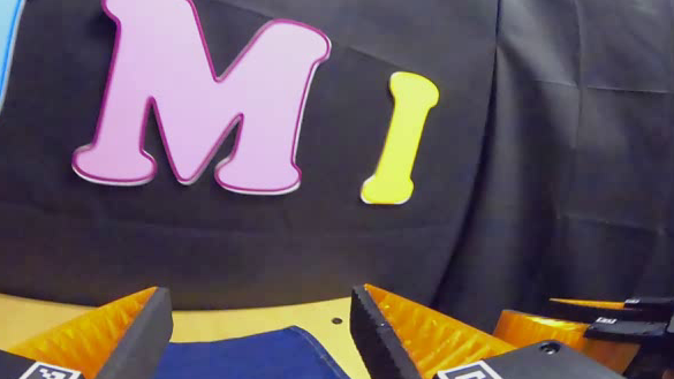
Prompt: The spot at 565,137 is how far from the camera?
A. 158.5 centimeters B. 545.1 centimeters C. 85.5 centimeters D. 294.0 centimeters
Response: C.

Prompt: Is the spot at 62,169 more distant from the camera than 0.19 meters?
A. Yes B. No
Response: A.

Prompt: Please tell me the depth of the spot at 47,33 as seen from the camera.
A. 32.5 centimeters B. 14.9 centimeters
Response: A.

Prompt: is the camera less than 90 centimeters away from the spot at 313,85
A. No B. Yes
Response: B.

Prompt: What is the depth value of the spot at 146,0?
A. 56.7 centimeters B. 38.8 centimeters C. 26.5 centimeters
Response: B.

